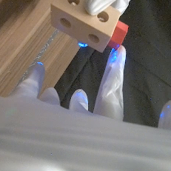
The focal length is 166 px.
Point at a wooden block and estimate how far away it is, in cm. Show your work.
Position in the image: (81, 17)
Edge pixels: (53, 0), (112, 33)
Size in the image = √((112 - 53)² + (33 - 0)²) = 68 px
Real size ≈ 5.9 cm
Distance = focal length × real size / size in the image = 166 × 5.9 / 68 = 14.4 cm
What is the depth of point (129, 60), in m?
0.68
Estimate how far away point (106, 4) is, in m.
0.14
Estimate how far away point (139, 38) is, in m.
0.71
